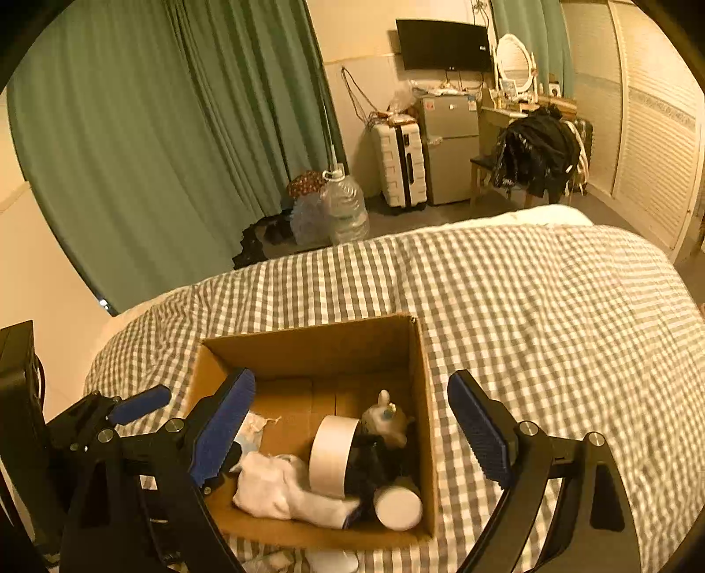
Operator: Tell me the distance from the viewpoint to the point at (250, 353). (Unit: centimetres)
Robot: The camera is 27 cm from the point at (250, 353).
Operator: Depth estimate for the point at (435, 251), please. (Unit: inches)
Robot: Approximately 15 in.
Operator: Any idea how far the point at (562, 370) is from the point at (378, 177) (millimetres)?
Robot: That's roughly 2017 mm.
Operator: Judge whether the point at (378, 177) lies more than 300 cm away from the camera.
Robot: nope
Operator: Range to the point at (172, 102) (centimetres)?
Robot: 103 cm or so.
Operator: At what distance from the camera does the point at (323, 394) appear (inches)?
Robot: Roughly 12 in from the viewpoint.
